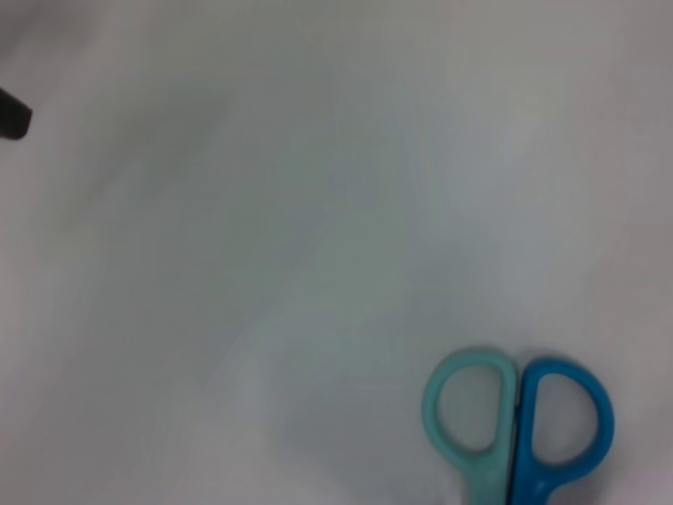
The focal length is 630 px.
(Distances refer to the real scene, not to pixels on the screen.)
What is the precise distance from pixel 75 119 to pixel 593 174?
0.17 meters

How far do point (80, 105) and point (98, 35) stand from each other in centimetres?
2.4

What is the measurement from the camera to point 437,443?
0.19 metres

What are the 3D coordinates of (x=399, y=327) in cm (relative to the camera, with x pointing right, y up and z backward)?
(1.7, -2.2, -19.0)

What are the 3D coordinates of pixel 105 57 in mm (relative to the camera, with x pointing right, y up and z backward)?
(-79, 66, -215)

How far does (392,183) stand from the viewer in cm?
19.2

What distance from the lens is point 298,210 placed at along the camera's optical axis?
0.649ft

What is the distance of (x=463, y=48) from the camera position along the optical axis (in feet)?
0.62

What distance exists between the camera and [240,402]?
20.0 centimetres

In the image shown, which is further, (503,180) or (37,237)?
(37,237)

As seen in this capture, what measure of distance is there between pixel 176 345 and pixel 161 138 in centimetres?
6.8

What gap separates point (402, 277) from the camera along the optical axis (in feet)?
0.62

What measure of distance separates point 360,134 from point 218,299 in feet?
0.23

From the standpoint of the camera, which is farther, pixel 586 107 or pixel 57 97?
pixel 57 97

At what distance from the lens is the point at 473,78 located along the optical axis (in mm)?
189

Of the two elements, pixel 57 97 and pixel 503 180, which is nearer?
pixel 503 180

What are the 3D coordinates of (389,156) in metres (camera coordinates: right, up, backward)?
(0.014, 0.030, -0.192)

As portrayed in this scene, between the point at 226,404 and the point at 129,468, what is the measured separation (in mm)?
39

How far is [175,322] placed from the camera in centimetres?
20.5

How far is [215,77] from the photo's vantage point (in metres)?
0.21

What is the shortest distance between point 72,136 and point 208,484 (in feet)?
0.40
